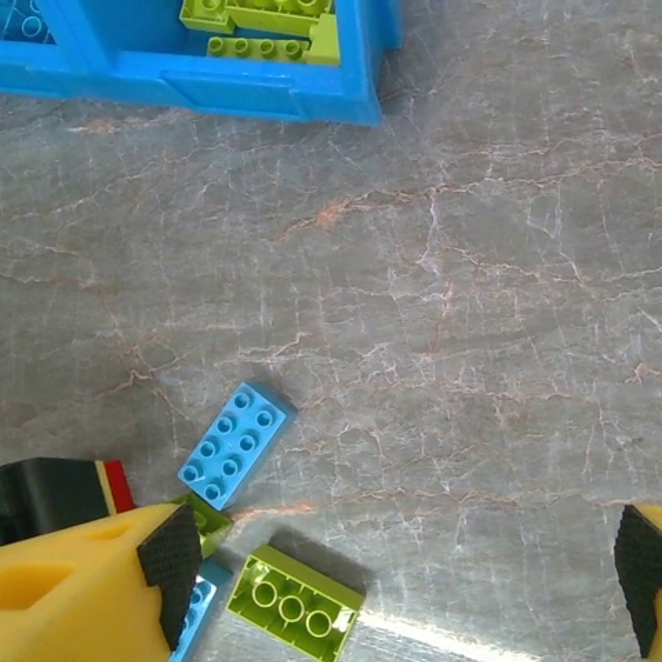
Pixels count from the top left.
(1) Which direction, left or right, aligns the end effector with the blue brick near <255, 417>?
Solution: Left
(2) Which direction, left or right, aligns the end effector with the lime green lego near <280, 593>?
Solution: Left
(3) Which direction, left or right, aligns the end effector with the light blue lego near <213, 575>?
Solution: Left
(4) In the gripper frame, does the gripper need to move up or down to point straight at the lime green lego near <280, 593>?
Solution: Down
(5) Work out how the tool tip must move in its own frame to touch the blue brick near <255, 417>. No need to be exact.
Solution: 8 centimeters to the left; 10 centimeters down; 17 centimeters forward
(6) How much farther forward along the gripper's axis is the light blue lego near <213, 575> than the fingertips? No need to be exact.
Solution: ~13 centimeters
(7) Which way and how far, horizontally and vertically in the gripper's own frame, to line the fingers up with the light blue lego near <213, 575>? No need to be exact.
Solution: 10 centimeters to the left; 18 centimeters down
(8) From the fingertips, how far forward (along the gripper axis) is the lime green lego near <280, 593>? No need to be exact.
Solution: ~12 centimeters
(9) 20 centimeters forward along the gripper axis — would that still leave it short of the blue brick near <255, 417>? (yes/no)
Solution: No
